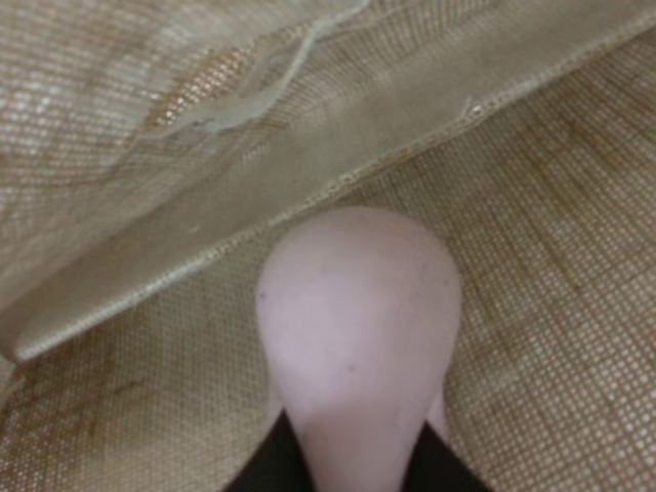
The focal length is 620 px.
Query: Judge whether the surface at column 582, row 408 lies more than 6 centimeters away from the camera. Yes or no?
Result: Yes.
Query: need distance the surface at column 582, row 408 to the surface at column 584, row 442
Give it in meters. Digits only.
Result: 0.006
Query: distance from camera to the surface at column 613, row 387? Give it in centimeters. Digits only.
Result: 10.6
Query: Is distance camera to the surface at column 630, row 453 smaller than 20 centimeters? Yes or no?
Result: Yes.
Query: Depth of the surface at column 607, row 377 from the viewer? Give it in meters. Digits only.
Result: 0.109
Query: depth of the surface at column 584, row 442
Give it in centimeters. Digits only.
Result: 11.0
